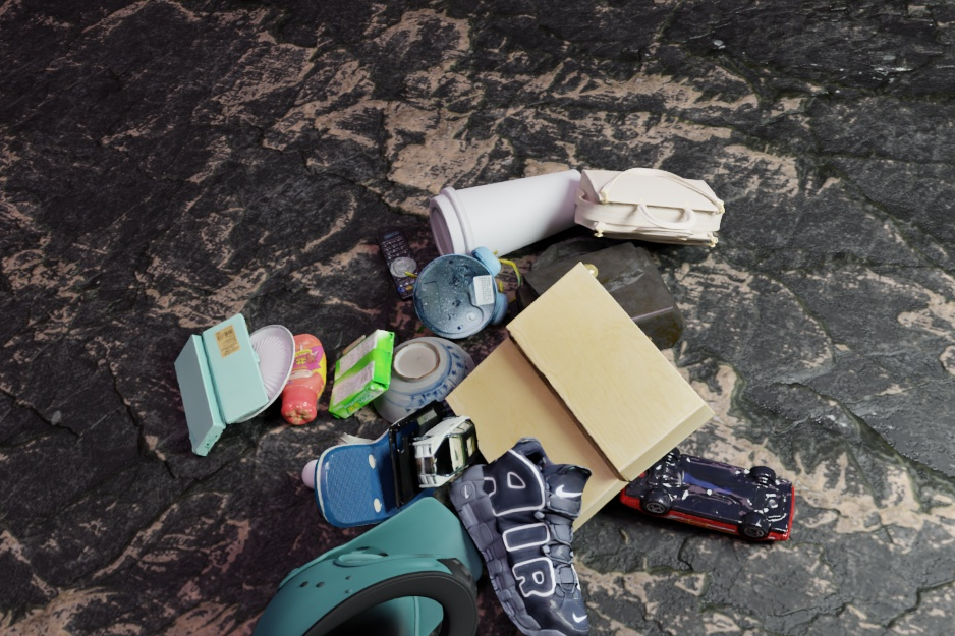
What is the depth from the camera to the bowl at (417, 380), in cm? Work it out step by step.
Edge pixels: (372, 402), (470, 355)
True span across the view ~ 14.8 cm
Apparent span = sqrt((470 - 372)**2 + (402 - 355)**2) = 109 px
Focal length ~ 930 px
Depth = focal length * true span / apparent span = 930 * 14.8 / 109 = 126.3 cm
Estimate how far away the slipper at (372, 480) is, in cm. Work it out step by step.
Edge pixels: (418, 418), (326, 521)
True span across the view ~ 16.0 cm
Apparent span = sqrt((418 - 326)**2 + (521 - 418)**2) = 138 px
Depth = focal length * true span / apparent span = 930 * 16.0 / 138 = 107.8 cm
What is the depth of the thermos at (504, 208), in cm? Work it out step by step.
Edge pixels: (430, 227), (575, 206)
True span across the view ~ 21.8 cm
Apparent span = sqrt((575 - 430)**2 + (227 - 206)**2) = 147 px
Depth = focal length * true span / apparent span = 930 * 21.8 / 147 = 137.9 cm
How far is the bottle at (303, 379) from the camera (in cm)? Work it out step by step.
Edge pixels: (314, 335), (295, 425)
True span across the view ~ 12.9 cm
Apparent span = sqrt((314 - 295)**2 + (425 - 335)**2) = 92 px
Depth = focal length * true span / apparent span = 930 * 12.9 / 92 = 130.4 cm
